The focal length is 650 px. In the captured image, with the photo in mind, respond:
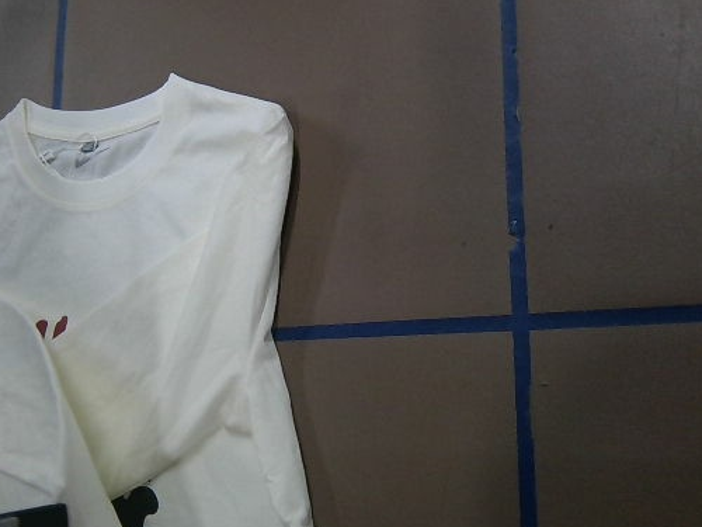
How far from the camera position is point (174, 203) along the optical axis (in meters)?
0.516

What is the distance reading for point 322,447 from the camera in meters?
0.430

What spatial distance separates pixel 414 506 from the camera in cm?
39.8

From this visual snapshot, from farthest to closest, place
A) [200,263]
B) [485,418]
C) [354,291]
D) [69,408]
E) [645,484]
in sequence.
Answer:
[69,408], [200,263], [354,291], [485,418], [645,484]

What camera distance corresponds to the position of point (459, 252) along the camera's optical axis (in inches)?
16.31

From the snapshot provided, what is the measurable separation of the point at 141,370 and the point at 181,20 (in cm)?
28.6

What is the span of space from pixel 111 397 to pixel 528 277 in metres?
0.328

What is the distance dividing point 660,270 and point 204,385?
12.02 inches

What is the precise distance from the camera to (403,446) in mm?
407

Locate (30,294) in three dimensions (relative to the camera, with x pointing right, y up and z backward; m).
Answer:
(-0.276, -0.027, -0.562)

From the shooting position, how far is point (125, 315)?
513 mm

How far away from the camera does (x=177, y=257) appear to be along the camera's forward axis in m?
0.505

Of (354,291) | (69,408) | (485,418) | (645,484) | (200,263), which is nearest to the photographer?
(645,484)

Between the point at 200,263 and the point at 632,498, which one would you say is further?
the point at 200,263

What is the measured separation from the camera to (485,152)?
41.9 centimetres

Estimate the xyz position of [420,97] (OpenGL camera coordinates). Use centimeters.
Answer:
(4.7, 11.2, -44.4)

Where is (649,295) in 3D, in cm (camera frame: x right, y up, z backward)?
(16.9, -1.8, -36.5)

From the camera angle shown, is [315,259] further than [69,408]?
No

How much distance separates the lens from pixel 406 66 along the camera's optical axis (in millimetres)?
453

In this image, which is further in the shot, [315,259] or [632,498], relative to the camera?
[315,259]

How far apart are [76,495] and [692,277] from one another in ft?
1.358

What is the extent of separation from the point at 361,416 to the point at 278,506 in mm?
78

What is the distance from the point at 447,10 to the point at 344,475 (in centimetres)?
31.9
